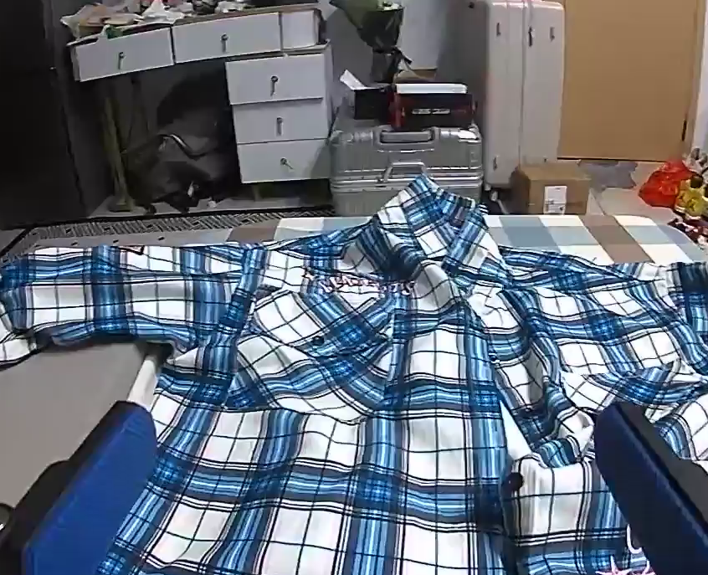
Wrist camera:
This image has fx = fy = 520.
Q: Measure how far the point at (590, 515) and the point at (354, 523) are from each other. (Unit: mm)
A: About 138 mm.
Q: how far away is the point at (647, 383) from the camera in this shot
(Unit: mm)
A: About 383 mm.
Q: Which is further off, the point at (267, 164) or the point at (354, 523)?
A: The point at (267, 164).
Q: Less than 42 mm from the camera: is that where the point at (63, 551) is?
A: Nope.
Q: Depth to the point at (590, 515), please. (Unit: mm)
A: About 253 mm.
